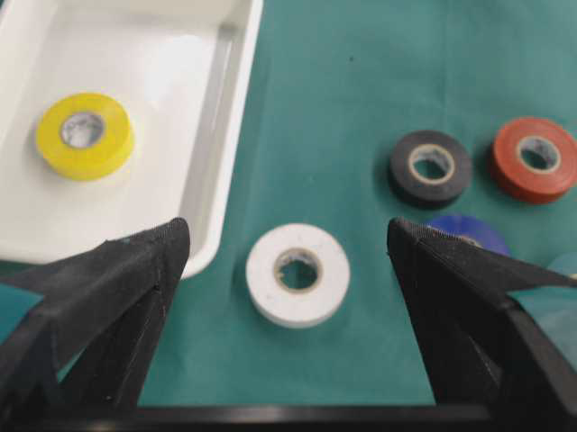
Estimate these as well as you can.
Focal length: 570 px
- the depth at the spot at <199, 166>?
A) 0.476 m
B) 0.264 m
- A) 0.476 m
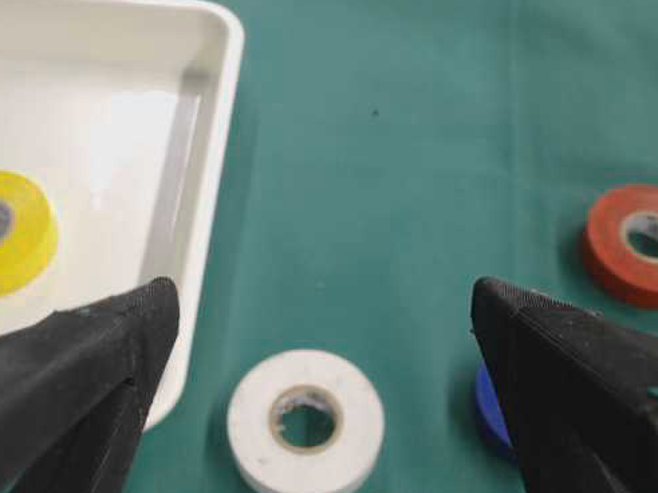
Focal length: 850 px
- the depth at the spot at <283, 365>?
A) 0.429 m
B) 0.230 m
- A) 0.429 m
